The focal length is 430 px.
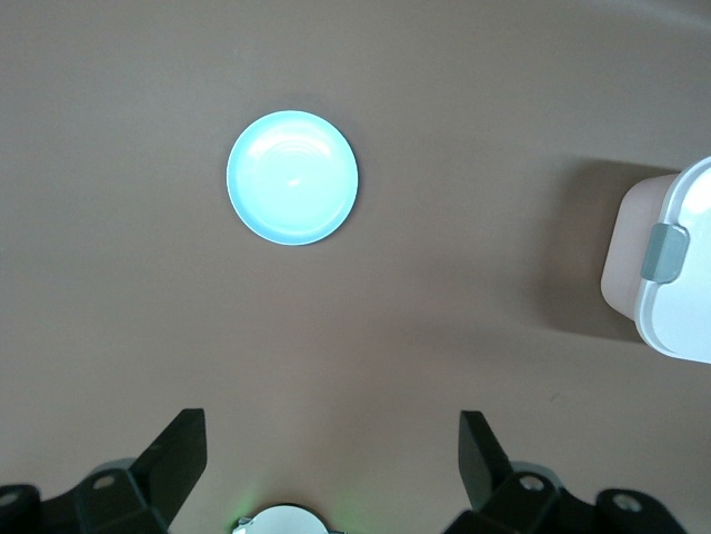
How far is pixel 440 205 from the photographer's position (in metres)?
0.626

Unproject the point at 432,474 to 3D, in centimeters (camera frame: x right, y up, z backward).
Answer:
(12.2, -33.5, -71.0)

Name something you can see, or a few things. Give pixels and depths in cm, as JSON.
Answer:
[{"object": "table", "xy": [333, 428], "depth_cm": 69.7}]

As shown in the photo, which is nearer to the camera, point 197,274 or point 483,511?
point 483,511

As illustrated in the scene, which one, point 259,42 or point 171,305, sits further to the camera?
point 171,305

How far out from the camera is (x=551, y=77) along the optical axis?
0.591 meters

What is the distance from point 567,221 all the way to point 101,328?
72.9cm

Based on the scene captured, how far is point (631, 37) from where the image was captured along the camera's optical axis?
57.9 cm

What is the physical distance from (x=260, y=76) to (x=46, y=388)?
60.0 cm

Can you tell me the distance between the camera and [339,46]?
1.928 ft

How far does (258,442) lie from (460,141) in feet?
1.855

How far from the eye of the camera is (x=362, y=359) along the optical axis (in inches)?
26.53

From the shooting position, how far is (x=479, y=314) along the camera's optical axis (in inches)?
25.83

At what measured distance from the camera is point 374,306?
0.657 m

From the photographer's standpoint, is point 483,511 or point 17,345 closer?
point 483,511

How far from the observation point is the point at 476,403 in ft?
2.246

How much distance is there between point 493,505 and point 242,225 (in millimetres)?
591

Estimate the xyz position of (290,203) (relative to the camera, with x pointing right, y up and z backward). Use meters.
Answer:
(-0.099, 0.099, -0.623)
